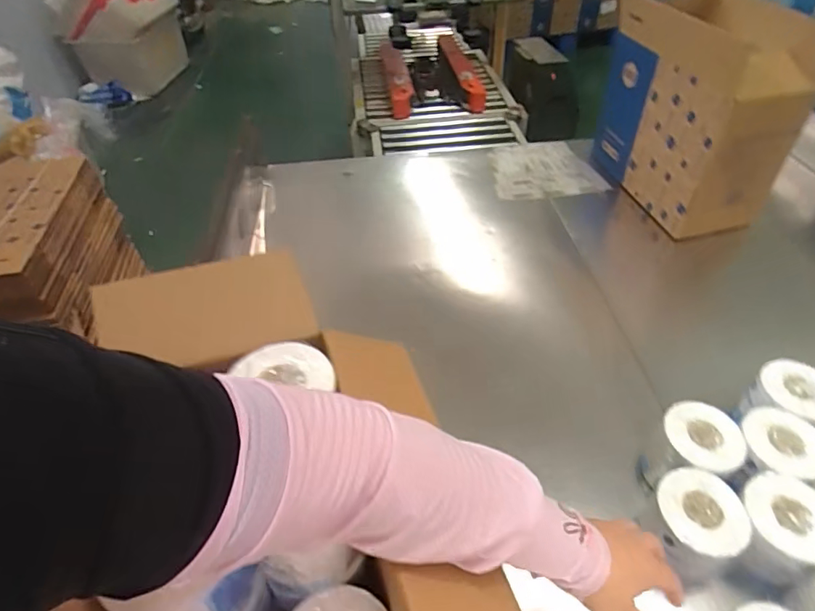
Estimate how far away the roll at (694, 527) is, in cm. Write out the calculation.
Endpoints: (663, 476), (729, 568)
Real size ≈ 14.1 cm
Apparent size = √((729 - 663)² + (568 - 476)²) = 113 px
Focal length ≈ 490 px
Distance = focal length × real size / apparent size = 490 × 14.1 / 113 = 61.1 cm
